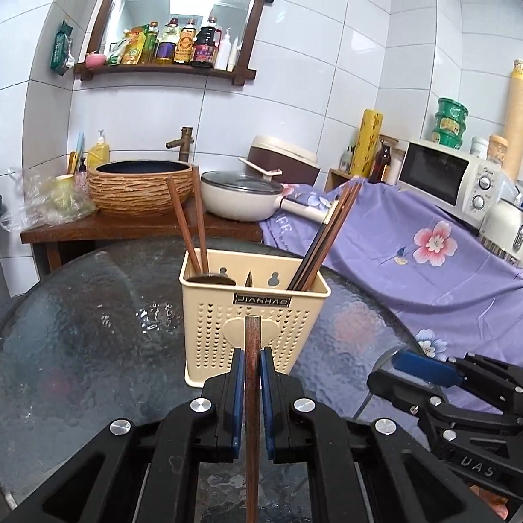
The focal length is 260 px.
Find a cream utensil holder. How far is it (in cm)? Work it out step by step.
Location: (215, 311)
Edges: (184, 319), (319, 312)
Size in pixels = √((319 − 184)² + (319 − 312)²) = 135 px
Actual size ≈ 13.3 cm
Depth = focal length × actual size ÷ size in pixels = 260 × 13.3 ÷ 135 = 25.6 cm
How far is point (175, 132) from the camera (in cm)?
95.0
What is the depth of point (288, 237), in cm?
83.9
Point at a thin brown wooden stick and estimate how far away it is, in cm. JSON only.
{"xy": [253, 322], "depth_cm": 13.8}
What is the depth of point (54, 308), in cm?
36.2
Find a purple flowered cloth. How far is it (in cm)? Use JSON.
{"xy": [462, 299], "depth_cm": 55.5}
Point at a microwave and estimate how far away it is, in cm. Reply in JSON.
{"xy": [464, 184], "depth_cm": 62.7}
